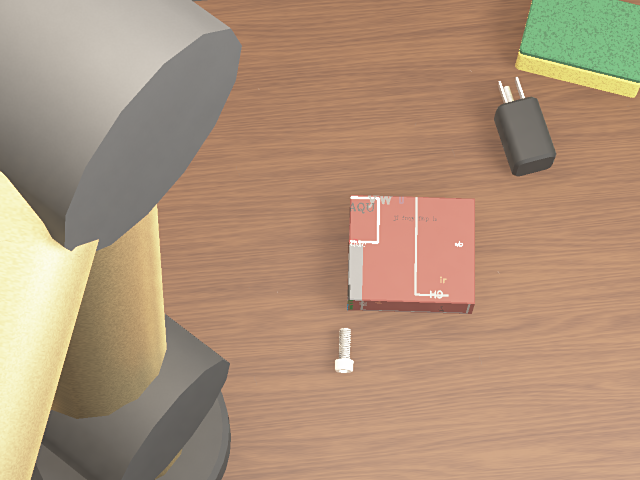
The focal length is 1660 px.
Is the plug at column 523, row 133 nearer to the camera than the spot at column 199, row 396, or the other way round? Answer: the spot at column 199, row 396
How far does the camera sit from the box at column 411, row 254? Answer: 1135 mm
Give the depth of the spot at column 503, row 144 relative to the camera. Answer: 1179 mm
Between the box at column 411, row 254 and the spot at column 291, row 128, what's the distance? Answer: 136 mm
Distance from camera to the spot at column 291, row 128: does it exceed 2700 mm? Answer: no
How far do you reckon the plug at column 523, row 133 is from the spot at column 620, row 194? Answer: 84 mm
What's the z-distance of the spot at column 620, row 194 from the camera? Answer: 1178 mm
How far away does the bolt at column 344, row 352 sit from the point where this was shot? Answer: 1130 mm
